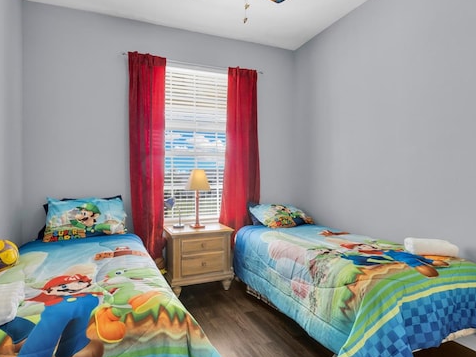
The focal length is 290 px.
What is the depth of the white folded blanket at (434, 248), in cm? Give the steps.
Opposite edges: (403, 245), (459, 249)
Actual size ≈ 38.2 cm
Size in the image = √((459 - 403)² + (249 - 245)²) = 56 px
Distance from the camera = focal length × actual size / size in the image = 290 × 38.2 / 56 = 197.8 cm
